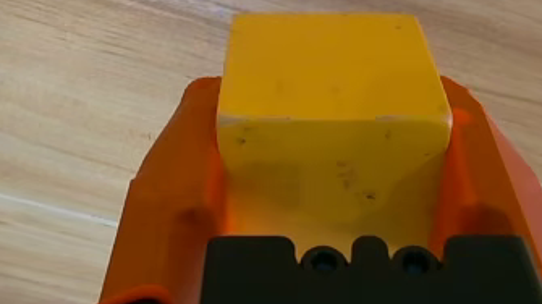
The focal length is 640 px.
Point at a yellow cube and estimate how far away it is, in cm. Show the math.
Location: (335, 118)
Edges: (217, 134), (448, 134)
Span in the image = 448 - 217 = 231 px
Actual span ≈ 4.1 cm
Distance from the camera = focal length * actual span / span in the image = 640 * 4.1 / 231 = 11.4 cm
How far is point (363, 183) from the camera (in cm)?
11.8
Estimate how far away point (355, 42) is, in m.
0.130
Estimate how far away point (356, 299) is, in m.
0.073
